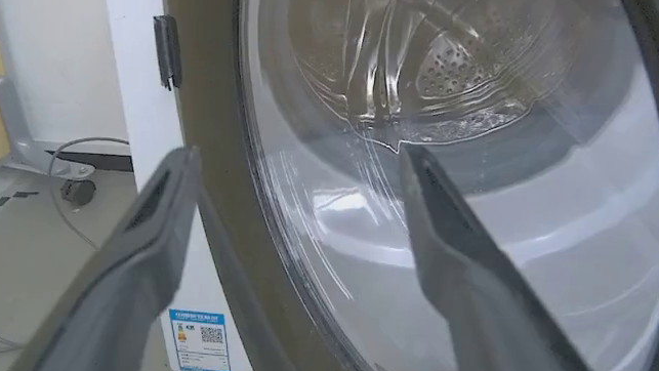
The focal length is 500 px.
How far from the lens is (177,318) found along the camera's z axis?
0.615 metres

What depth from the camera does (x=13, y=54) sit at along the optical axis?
39.40 inches

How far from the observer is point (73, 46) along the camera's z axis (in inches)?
38.71

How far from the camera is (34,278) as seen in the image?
0.858 metres

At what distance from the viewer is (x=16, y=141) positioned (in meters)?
1.042

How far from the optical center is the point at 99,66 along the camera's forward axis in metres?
1.002

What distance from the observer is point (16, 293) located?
0.825 meters

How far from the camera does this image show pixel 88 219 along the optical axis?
99.4cm

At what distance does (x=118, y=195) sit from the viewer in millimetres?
1053
